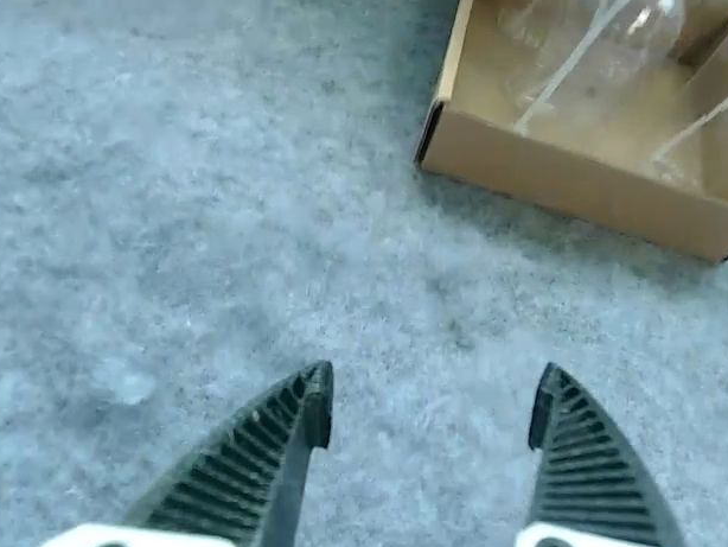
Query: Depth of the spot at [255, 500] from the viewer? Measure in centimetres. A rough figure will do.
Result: 9
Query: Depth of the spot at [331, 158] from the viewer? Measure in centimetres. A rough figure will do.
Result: 24
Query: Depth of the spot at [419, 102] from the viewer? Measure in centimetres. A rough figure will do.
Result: 26
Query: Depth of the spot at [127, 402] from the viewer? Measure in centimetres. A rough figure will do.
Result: 17
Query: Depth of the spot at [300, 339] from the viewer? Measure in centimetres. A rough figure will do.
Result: 19
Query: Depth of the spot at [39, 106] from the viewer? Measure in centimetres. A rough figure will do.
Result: 22
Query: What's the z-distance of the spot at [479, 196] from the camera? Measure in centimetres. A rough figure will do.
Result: 24
